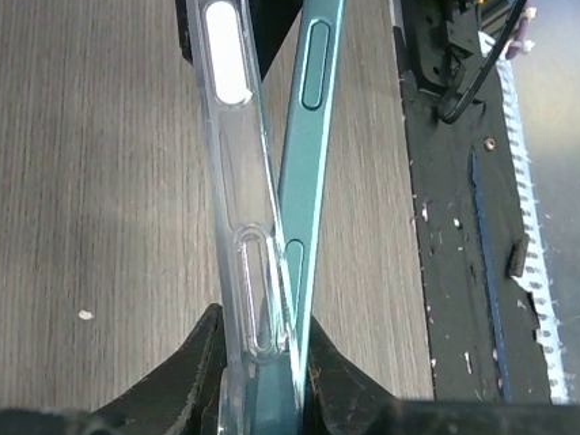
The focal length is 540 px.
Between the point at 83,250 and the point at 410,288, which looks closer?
the point at 83,250

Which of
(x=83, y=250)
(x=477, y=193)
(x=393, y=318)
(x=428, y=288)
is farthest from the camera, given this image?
(x=477, y=193)

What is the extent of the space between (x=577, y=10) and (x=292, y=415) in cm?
59.7

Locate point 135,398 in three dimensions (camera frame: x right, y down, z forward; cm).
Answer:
(-2.4, 2.8, 8.1)

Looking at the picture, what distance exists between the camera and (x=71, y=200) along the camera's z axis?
213 millimetres

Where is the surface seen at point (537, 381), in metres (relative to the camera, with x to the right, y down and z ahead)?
(0.161, 0.106, 0.343)

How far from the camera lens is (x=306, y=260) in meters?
0.086

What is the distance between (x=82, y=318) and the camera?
0.201 meters

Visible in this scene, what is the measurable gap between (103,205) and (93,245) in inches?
0.70

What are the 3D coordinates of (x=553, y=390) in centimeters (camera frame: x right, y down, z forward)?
(17.5, 11.5, 35.0)

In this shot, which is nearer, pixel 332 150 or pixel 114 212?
pixel 114 212

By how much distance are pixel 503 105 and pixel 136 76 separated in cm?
28.8

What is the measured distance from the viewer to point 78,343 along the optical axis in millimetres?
197

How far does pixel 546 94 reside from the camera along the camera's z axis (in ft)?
1.517

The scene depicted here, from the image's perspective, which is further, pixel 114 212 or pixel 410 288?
pixel 410 288

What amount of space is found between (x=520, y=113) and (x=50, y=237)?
36.5 cm

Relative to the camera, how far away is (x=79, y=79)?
0.757 ft

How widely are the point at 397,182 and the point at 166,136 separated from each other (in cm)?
14.6

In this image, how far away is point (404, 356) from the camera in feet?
0.945

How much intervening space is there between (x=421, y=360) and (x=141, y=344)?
16.0 cm

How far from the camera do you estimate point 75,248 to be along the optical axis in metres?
0.208

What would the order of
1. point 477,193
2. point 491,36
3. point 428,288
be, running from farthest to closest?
1. point 491,36
2. point 477,193
3. point 428,288

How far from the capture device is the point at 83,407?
191mm
